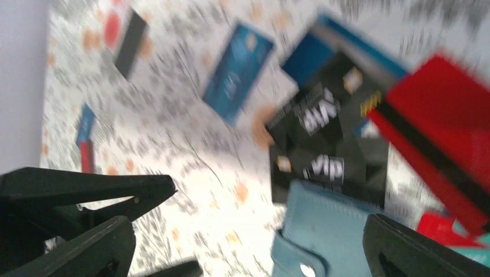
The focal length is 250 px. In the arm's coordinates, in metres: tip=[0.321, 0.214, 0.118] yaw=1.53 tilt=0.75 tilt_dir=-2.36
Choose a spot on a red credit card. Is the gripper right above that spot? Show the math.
Red credit card: at (431, 118)
Going straight down, the gripper lands at: (324, 195)
Error right in the picture ≈ 0.058 m
Error up in the picture ≈ 0.047 m
Picture right, in the arm's axes = (cos(yaw), sin(yaw)) = (cos(1.53), sin(1.53)) = (0.041, 0.999)
Picture up, in the arm's axes = (-sin(yaw), cos(yaw)) = (-0.999, 0.041)
Move = error right × picture right + error up × picture up = 0.058 × (0.041, 0.999) + 0.047 × (-0.999, 0.041) = (-0.045, 0.060) m
Target = tip + move = (0.321, 0.214) + (-0.045, 0.060) = (0.276, 0.274) m
Length of the move = √((-0.045)² + 0.060²) = 0.075 m
Lined up (within 0.02 m)? 0.075 ≥ 0.02, so no
